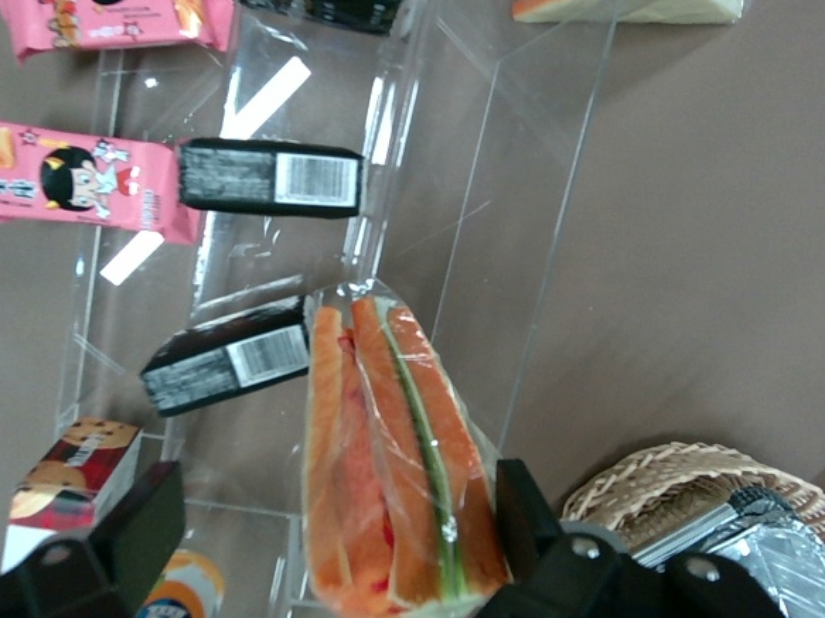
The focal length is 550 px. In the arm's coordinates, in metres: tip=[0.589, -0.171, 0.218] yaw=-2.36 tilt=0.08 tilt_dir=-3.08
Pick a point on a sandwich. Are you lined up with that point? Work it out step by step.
Sandwich: pixel (395, 463)
Going straight down, the gripper lands at: (344, 466)
Error right in the picture: about 0.013 m
Error up in the picture: about 0.004 m
Picture right, in the arm's axes = (cos(yaw), sin(yaw)) = (cos(-2.36), sin(-2.36)) = (-0.710, -0.704)
Picture up, in the arm's axes = (-sin(yaw), cos(yaw)) = (0.704, -0.710)
Move = error right * picture right + error up * picture up = 0.013 * (-0.710, -0.704) + 0.004 * (0.704, -0.710) = (-0.006, -0.012) m
New position = tip + move = (0.589, -0.171) + (-0.006, -0.012) = (0.583, -0.183) m
Distance to move = sqrt((-0.006)^2 + (-0.012)^2) = 0.013 m
Lined up (within 0.02 m)? 0.013 < 0.02, so yes
